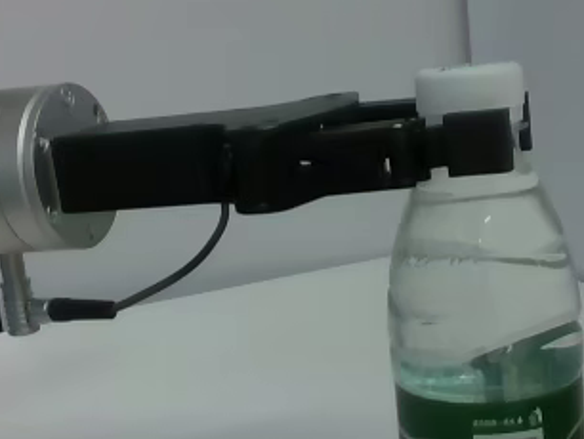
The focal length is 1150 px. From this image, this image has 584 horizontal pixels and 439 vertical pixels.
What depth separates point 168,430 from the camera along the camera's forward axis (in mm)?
551

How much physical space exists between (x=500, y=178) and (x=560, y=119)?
439 millimetres

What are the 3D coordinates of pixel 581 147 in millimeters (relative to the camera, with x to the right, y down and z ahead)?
(186, -46, 741)

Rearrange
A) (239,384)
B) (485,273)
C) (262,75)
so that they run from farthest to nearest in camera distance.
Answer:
(262,75) > (239,384) > (485,273)

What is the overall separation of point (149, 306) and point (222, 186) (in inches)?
16.61

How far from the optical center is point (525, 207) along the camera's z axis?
34.0cm

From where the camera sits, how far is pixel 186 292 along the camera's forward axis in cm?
82.2

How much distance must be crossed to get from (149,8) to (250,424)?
13.45 inches

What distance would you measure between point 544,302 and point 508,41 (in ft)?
1.597

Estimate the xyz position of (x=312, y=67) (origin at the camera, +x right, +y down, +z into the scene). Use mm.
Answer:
(14, -108, 825)

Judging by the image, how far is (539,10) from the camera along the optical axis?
75.9cm

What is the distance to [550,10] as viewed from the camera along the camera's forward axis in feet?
2.453

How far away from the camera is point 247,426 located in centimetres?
54.5

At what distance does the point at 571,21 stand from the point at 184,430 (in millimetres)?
368

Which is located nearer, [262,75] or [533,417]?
[533,417]

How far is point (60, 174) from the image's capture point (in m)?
0.372

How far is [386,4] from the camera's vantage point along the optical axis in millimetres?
832

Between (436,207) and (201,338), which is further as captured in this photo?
(201,338)

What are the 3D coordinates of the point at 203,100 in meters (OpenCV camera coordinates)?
(-0.061, -0.083, 0.806)

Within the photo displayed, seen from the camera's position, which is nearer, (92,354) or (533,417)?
(533,417)

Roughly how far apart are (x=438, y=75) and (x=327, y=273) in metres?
0.472

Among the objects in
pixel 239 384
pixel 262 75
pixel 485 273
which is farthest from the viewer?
pixel 262 75

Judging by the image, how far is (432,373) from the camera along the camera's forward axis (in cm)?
34.3
